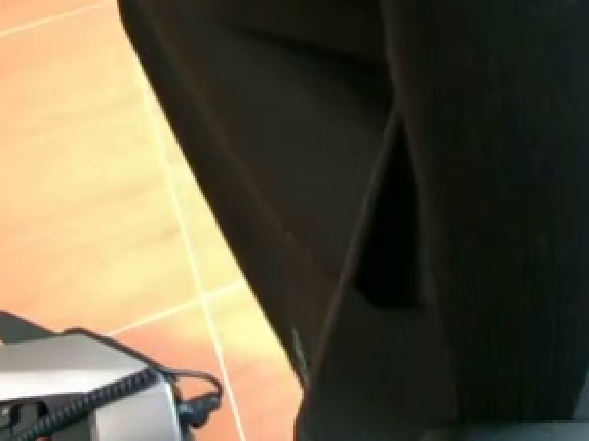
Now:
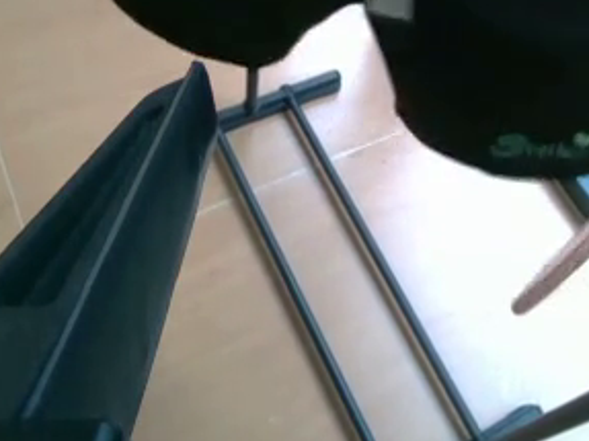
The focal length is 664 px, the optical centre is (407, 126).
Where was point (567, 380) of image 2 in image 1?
out of view
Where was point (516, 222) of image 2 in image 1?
out of view
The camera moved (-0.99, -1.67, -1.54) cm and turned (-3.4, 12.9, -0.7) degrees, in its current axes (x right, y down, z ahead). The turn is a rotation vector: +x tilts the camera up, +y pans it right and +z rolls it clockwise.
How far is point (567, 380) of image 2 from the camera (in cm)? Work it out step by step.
Same point in image 1: out of view, so can't triangulate
Depth ≈ 121.5 cm
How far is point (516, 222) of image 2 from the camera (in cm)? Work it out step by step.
Same point in image 1: out of view, so can't triangulate
Depth ≈ 136.6 cm
